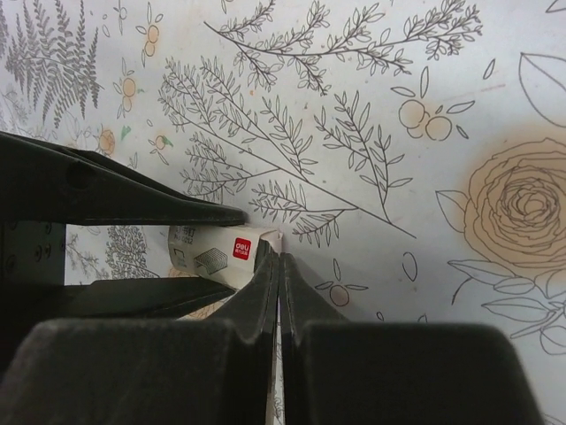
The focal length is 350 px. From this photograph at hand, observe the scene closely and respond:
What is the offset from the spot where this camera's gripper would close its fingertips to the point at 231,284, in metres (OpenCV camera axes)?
(-0.022, 0.012, 0.008)

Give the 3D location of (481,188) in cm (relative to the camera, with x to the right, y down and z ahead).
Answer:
(6.4, -0.9, 11.1)

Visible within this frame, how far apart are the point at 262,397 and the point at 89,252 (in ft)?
0.831

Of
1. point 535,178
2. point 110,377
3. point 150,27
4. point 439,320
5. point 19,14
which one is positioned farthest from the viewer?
point 19,14

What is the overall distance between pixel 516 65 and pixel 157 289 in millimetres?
154

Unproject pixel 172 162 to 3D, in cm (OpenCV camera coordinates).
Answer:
(-6.3, -3.0, 19.6)

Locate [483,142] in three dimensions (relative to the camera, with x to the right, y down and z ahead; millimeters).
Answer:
(63, -23, 108)

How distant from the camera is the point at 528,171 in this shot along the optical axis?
0.338ft

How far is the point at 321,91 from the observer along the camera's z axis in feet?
0.451

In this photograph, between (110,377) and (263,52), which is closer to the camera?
(110,377)

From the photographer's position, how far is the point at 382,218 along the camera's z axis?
0.430ft

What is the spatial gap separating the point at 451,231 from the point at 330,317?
0.205 ft

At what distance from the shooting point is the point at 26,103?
29.5cm

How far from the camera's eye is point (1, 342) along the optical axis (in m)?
0.106

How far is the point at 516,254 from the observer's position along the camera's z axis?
108 mm

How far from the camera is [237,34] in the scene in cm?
15.7

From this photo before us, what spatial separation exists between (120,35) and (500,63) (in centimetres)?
20.2

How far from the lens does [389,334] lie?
0.033 meters

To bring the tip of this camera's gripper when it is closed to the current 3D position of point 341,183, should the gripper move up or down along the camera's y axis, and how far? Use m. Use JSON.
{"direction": "up", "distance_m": 0.032}

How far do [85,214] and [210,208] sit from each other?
51 millimetres

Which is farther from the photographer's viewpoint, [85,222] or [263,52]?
[263,52]

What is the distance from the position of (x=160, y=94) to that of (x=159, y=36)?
0.098 feet

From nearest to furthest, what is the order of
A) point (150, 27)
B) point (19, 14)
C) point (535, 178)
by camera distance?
point (535, 178)
point (150, 27)
point (19, 14)

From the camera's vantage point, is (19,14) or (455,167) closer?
(455,167)

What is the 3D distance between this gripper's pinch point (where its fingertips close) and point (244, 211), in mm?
35

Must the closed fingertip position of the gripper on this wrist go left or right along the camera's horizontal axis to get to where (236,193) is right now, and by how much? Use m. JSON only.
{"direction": "left", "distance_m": 0.022}

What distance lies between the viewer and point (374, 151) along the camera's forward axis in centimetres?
12.9
